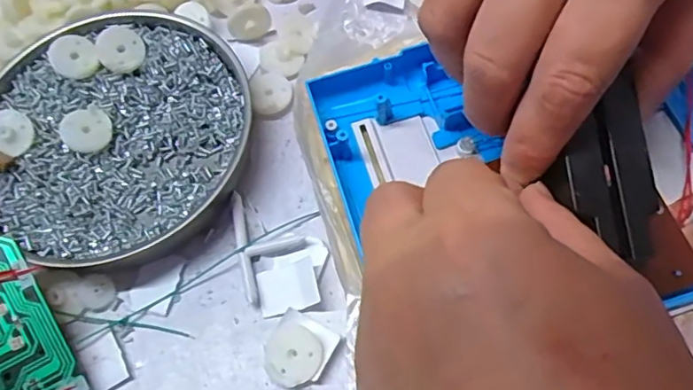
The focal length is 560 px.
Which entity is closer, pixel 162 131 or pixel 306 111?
pixel 306 111

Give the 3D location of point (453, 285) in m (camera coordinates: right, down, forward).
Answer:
(0.024, 0.020, 0.125)

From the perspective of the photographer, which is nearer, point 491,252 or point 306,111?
point 491,252

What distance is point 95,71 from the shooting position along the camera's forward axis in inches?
11.22

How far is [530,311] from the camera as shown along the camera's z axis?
0.383 ft

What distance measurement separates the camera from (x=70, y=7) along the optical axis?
0.294 m

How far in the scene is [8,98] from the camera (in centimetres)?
28.1

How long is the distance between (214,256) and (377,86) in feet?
0.350

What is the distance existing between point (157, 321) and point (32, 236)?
0.234 feet

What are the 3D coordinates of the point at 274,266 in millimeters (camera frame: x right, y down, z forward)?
(-32, 32, 250)

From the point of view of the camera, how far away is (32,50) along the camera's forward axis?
28.8 cm

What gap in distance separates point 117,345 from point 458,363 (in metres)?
0.173

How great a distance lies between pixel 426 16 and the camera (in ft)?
0.583

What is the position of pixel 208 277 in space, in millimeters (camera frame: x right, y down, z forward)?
(-62, 37, 253)

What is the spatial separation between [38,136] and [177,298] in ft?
0.362

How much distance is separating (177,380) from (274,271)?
0.060 metres

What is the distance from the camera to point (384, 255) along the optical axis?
143 millimetres

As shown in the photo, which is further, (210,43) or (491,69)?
(210,43)

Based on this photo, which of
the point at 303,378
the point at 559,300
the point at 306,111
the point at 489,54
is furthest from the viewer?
the point at 306,111

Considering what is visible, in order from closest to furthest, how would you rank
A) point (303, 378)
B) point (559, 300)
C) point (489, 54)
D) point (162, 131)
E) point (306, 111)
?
point (559, 300), point (489, 54), point (303, 378), point (306, 111), point (162, 131)

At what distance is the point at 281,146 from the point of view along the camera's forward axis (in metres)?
0.280

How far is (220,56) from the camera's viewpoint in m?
0.286

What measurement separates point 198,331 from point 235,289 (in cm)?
2.3
